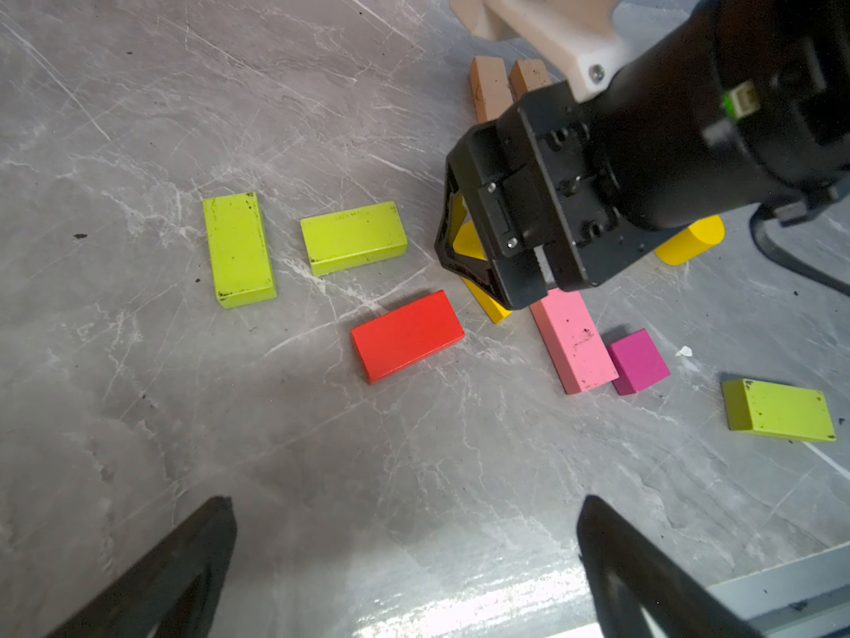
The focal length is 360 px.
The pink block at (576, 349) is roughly 3.2 centimeters across.
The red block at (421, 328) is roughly 3.0 centimeters across.
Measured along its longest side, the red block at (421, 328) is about 6.0 centimeters.
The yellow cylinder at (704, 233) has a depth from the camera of 24.1 centimeters.
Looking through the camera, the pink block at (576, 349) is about 21.6 centimeters away.
